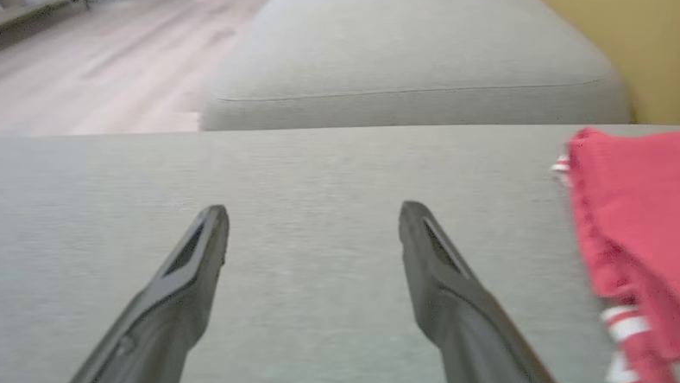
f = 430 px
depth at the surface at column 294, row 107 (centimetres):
52
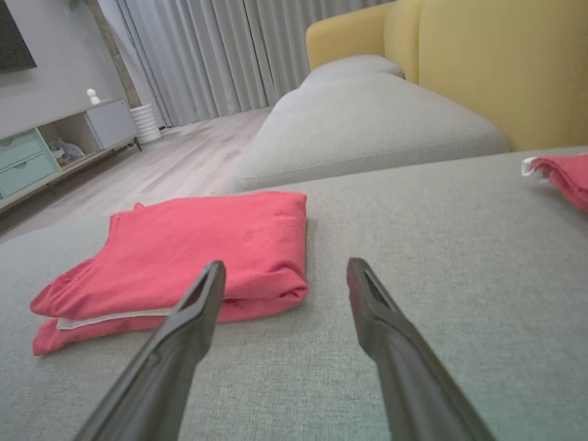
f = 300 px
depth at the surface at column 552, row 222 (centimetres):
23
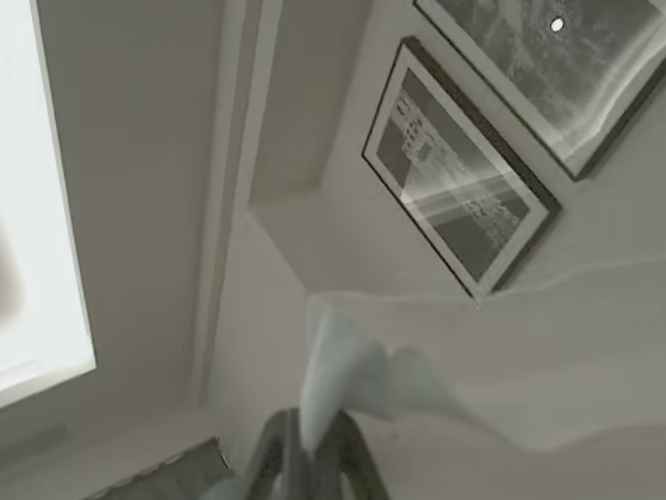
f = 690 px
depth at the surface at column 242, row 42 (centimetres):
208
